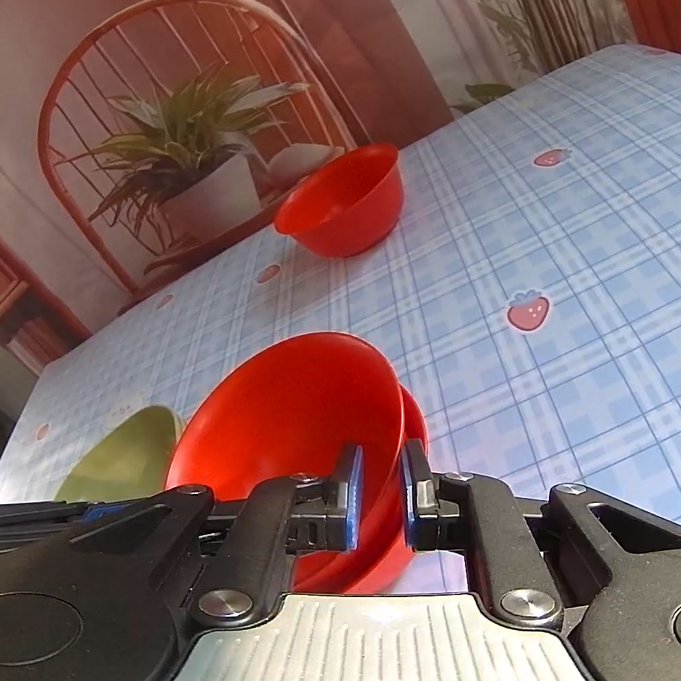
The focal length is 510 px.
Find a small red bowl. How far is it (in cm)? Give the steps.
Location: (338, 228)
Edge pixels: (296, 239), (399, 173)
Apparent span = √((399 - 296)² + (239 - 173)²) = 122 px
Real span ≈ 9.4 cm
Depth = focal length × real span / apparent span = 510 × 9.4 / 122 = 39.3 cm
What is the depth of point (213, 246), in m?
0.71
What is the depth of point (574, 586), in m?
0.07
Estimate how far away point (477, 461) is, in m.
0.23
